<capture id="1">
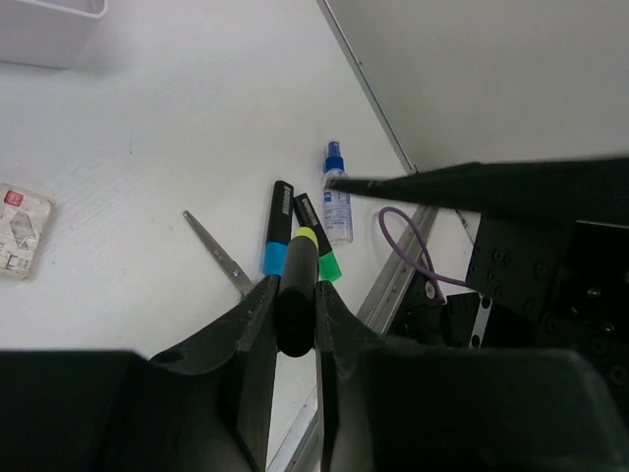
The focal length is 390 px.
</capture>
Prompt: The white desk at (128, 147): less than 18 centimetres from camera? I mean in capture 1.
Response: No

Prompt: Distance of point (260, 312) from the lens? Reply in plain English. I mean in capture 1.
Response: About 10.6 centimetres.

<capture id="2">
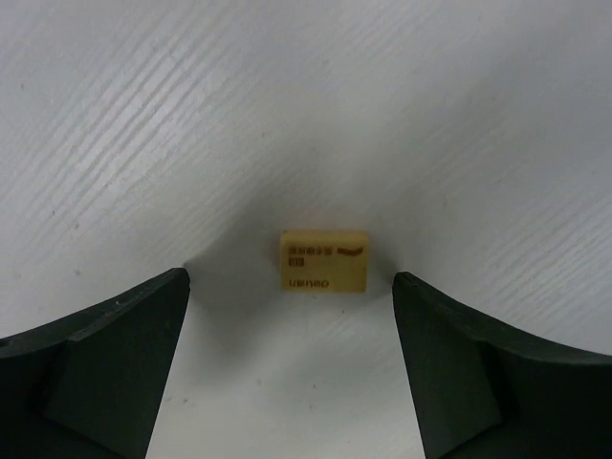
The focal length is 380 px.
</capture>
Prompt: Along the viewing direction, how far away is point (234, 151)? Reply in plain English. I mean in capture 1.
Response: Its depth is about 38.4 centimetres.

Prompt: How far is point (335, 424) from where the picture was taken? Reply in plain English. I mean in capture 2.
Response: Estimated at 17.2 centimetres.

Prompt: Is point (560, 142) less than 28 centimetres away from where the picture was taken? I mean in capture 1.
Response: No

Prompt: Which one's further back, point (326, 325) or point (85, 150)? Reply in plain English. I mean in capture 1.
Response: Point (85, 150) is further away.

